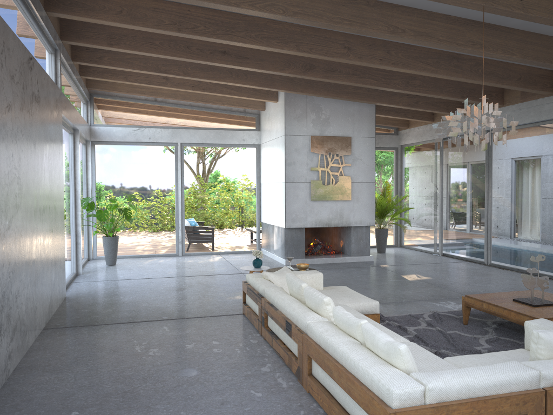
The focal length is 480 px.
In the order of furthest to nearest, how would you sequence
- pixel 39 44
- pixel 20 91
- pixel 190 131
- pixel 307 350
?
pixel 190 131 → pixel 39 44 → pixel 20 91 → pixel 307 350

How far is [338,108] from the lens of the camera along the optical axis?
10095 millimetres

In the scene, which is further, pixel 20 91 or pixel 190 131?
pixel 190 131

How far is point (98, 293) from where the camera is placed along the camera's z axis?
286 inches

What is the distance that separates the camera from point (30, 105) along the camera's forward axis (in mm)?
4967

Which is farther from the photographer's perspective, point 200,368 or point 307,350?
point 200,368

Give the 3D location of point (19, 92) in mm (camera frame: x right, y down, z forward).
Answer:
(-2422, -1080, 4508)

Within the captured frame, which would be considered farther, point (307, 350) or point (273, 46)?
point (273, 46)

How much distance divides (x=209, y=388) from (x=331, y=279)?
482cm

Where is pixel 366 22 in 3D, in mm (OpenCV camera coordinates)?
(1076, -2207, 5730)

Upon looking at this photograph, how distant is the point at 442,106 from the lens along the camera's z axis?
10072 mm

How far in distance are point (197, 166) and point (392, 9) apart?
6.70 meters

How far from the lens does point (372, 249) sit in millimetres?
12356

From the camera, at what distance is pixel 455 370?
2716 millimetres

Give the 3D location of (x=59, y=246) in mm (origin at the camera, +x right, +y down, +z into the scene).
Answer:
(-2967, 527, 6538)

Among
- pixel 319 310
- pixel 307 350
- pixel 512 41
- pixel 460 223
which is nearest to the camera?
pixel 307 350

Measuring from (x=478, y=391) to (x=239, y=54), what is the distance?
6.37 m

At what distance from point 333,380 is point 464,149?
2765 mm

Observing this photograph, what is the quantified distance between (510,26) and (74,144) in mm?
7331

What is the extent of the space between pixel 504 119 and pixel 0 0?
4810 mm

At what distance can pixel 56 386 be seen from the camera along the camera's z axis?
150 inches

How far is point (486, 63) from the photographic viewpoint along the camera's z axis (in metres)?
7.58

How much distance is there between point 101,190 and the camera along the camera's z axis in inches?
429
